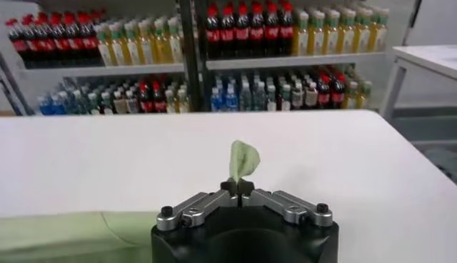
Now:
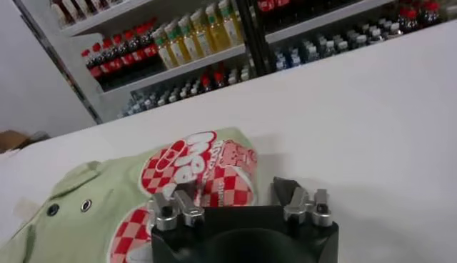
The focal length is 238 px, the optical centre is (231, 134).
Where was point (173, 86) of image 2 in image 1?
[110, 82]
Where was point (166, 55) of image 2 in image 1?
[106, 52]
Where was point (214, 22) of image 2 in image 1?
[161, 35]
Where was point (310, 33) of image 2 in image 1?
[247, 69]
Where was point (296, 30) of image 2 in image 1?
[234, 65]
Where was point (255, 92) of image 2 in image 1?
[150, 129]
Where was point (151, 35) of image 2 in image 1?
[94, 28]
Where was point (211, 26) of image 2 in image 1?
[157, 38]
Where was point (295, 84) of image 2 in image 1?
[182, 132]
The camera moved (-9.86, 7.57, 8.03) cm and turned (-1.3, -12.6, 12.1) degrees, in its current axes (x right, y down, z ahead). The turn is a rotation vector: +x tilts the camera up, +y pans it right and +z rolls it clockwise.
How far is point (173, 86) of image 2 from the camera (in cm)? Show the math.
In image 1: (110, 82)
Lens distortion: small
With the camera's turn undone = (110, 82) rotated by (1.3, 12.6, -12.1) degrees = (162, 100)
Parallax in y = 100 − 86 = 14 px
Pixels from centre = 100 − 134 = -34 px
Depth = (focal length × move down − pixels from centre × move ahead) ÷ parallax = (238 × 7.57 − (-34) × 8.03) ÷ 14 = (1801.66 − (-273.02)) ÷ 14 = 2074.68 ÷ 14 = 148.2 cm
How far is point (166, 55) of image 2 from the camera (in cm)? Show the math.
In image 1: (106, 52)
Lens distortion: small
With the camera's turn undone = (106, 52) rotated by (1.3, 12.6, -12.1) degrees = (153, 74)
Parallax in y = 74 − 55 = 19 px
Pixels from centre = 74 − 134 = -60 px
Depth = (focal length × move down − pixels from centre × move ahead) ÷ parallax = (238 × 7.57 − (-60) × 8.03) ÷ 19 = (1801.66 − (-481.8)) ÷ 19 = 2283.46 ÷ 19 = 120.2 cm
